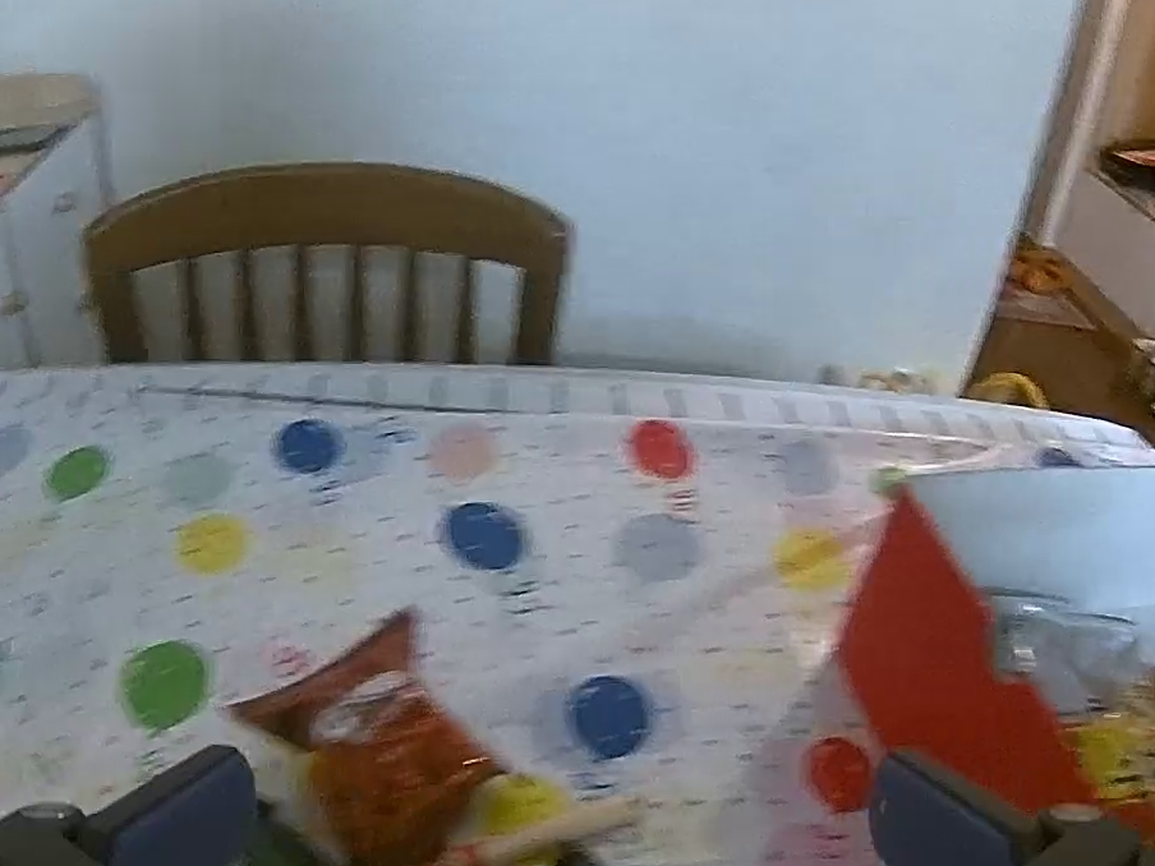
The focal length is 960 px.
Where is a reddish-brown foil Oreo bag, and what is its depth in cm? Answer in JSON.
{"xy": [399, 768], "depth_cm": 33.5}
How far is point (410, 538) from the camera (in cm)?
47.8
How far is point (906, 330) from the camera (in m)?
1.334
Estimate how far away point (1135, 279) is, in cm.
234.9
